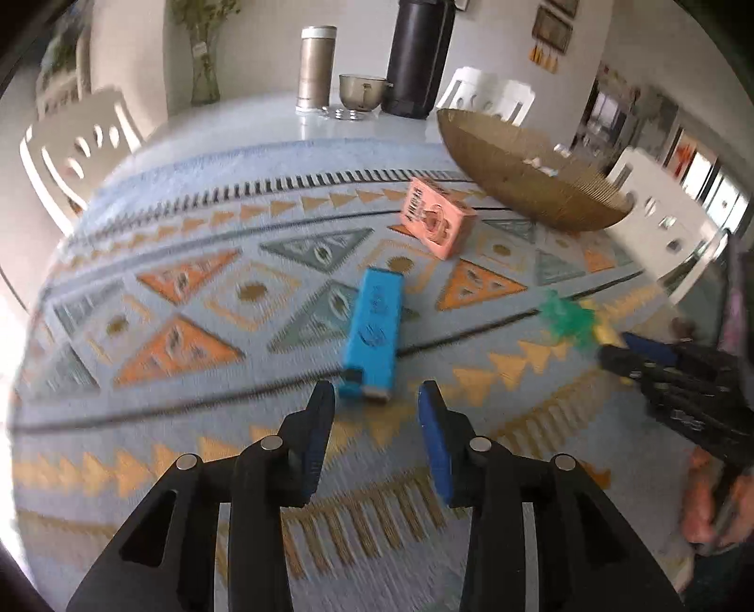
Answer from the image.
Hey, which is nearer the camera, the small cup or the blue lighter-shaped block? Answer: The blue lighter-shaped block.
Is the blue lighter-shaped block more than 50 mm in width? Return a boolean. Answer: False
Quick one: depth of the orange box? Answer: Roughly 194 mm.
